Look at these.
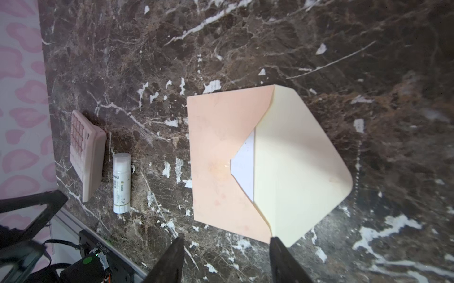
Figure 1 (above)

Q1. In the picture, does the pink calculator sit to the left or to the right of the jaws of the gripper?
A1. left

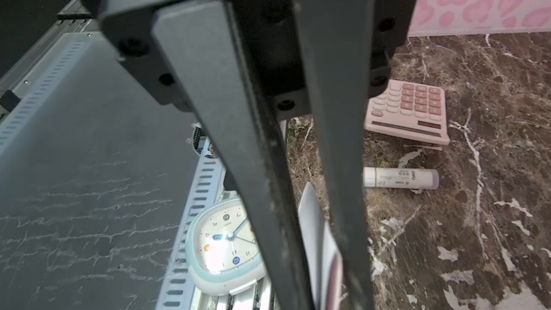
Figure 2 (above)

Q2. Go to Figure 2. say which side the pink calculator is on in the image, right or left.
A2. right

